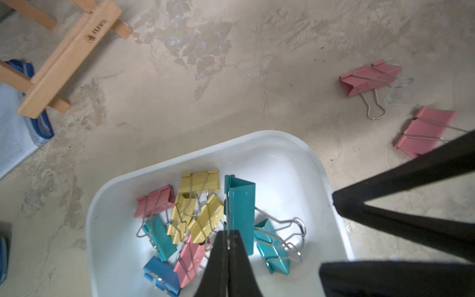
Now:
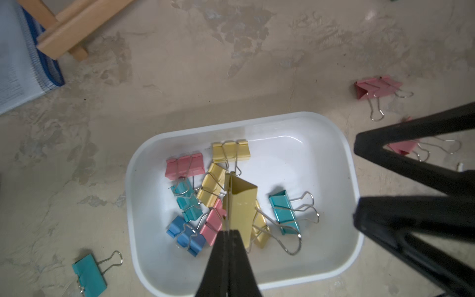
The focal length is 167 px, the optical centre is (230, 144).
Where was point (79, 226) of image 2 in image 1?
[72, 269]
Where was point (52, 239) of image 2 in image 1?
[51, 283]
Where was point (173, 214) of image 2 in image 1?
[150, 254]
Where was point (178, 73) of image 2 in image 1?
[145, 106]
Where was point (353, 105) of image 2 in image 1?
[341, 104]
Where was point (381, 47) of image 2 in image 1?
[369, 28]
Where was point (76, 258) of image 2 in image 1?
out of view
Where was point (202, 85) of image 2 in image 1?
[169, 114]
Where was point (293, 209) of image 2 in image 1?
[280, 242]
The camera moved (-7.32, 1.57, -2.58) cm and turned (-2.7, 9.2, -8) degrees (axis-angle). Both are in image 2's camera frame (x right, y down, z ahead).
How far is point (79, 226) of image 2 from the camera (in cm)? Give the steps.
In image 1: (72, 269)
Lens distortion: small, but non-square pixels can throw off triangulation
Estimated depth: about 22.8 cm
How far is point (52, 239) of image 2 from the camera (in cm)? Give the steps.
In image 1: (51, 283)
Lens distortion: small, but non-square pixels can throw off triangulation
Estimated depth: about 22.6 cm
